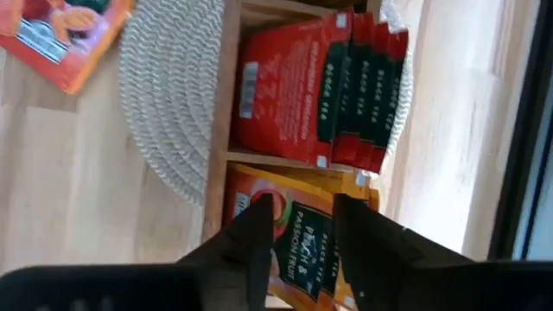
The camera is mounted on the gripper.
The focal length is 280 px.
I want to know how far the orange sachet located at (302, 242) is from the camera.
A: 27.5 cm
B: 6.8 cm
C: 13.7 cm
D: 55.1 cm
C

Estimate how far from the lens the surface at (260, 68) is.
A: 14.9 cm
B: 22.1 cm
A

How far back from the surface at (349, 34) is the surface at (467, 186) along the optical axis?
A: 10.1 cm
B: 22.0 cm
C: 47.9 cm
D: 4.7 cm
A

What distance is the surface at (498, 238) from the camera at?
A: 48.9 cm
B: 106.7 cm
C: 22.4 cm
C

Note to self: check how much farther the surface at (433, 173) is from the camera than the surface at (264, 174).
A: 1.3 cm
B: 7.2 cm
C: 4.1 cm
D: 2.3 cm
B

